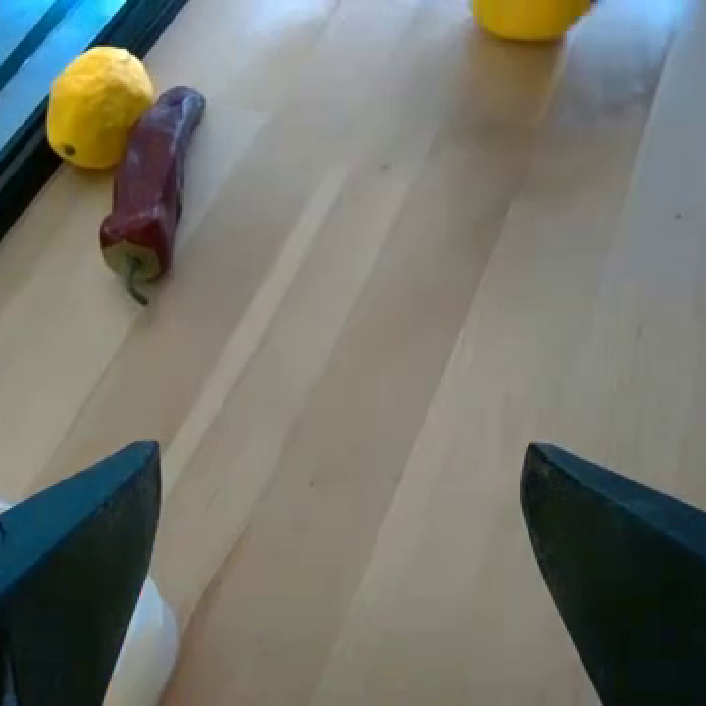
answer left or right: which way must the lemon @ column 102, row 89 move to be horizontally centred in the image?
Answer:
right
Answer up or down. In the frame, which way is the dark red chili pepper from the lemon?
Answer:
down
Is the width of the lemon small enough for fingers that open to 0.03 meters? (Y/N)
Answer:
N
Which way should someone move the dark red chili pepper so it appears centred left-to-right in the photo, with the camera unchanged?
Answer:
right
